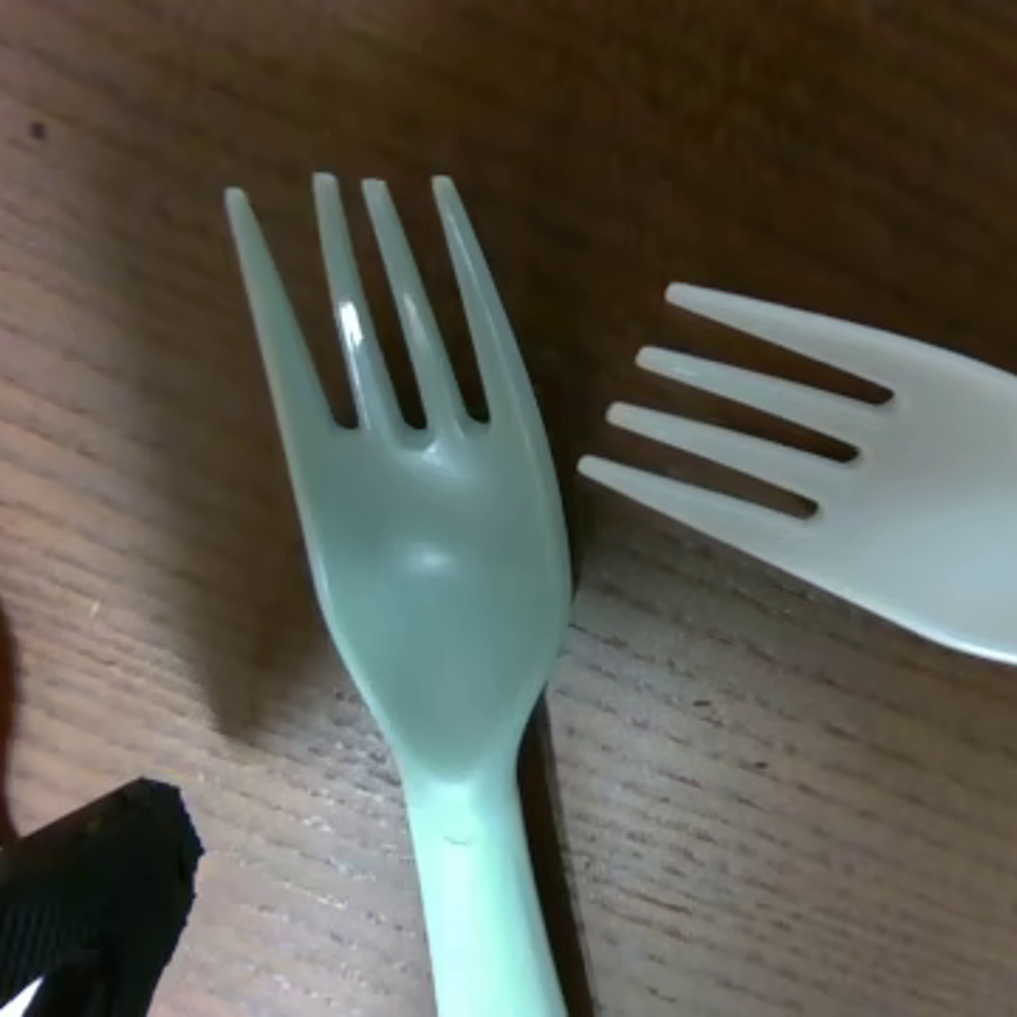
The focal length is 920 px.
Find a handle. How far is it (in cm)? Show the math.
Location: (484, 922)
Opposite edges: (426, 911), (536, 887)
Apparent span = √((536 − 426)² + (911 − 887)²) = 113 px
True span ≈ 1.3 cm
Distance = focal length × true span / apparent span = 920 × 1.3 / 113 = 10.6 cm
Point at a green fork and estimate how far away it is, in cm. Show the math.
Location: (427, 498)
Opposite edges: (325, 618), (565, 562)
Apparent span = √((565 − 325)² + (618 − 562)²) = 246 px
True span ≈ 2.5 cm
Distance = focal length × true span / apparent span = 920 × 2.5 / 246 = 9.3 cm
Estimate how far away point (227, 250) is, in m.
0.083
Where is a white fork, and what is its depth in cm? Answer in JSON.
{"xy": [992, 532], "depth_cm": 8.7}
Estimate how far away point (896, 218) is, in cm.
7.9
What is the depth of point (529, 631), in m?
0.094
